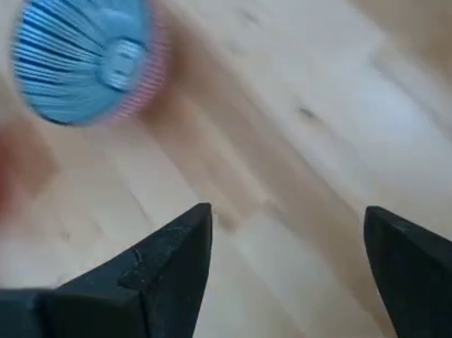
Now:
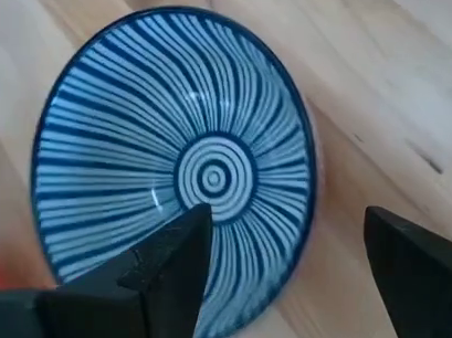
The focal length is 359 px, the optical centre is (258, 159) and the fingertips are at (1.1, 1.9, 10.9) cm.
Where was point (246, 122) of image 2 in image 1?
[138, 31]
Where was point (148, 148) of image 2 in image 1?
[81, 45]
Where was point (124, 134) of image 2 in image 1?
[66, 34]
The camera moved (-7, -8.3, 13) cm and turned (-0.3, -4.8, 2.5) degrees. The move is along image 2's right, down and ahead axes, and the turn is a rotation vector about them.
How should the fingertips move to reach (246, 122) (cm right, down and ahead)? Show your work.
In image 1: (138, 31)
Lens distortion: small
With the camera's turn undone = (138, 31) rotated by (0.3, 4.8, -2.5) degrees = (165, 37)
Parallax in y = 37 - 122 = -85 px
Pixels from centre = 37 - 159 = -122 px
Depth = (focal length · move down - pixels from centre · move ahead) / parallax = (359 · (-8.3) - (-122) · 13) / (-85) = (-2979.7 - (-1586)) / (-85) = -1393.7 / (-85) = 16.4 cm
Right of the camera = (x - centre x) · depth / focal length = (246 - 258) · 16.4 / 359 = -0.5 cm
Down from the camera = (y - centre y) · depth / focal length = (122 - 159) · 16.4 / 359 = -1.7 cm
From the fingertips = (right, down, depth) - fingertips = (-0.5, -1.7, 16.4) - (1.1, 1.9, 10.9) = (-1.6, -3.6, 5.5) cm
Is that point where the fingertips would close? no
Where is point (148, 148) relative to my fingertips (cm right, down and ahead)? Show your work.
In image 1: (81, 45)
Lens distortion: small
With the camera's turn undone = (81, 45) rotated by (0.3, 4.8, -2.5) degrees = (112, 54)
Parallax in y = 54 - 148 = -94 px
Pixels from centre = 54 - 159 = -105 px
Depth = (focal length · move down - pixels from centre · move ahead) / parallax = (359 · (-8.3) - (-105) · 13) / (-94) = (-2979.7 - (-1365)) / (-94) = -1614.7 / (-94) = 17.2 cm
Right of the camera = (x - centre x) · depth / focal length = (148 - 258) · 17.2 / 359 = -5.3 cm
Down from the camera = (y - centre y) · depth / focal length = (148 - 159) · 17.2 / 359 = -0.5 cm
From the fingertips = (right, down, depth) - fingertips = (-5.3, -0.5, 17.2) - (1.1, 1.9, 10.9) = (-6.4, -2.4, 6.3) cm
Is that point where the fingertips would close? no
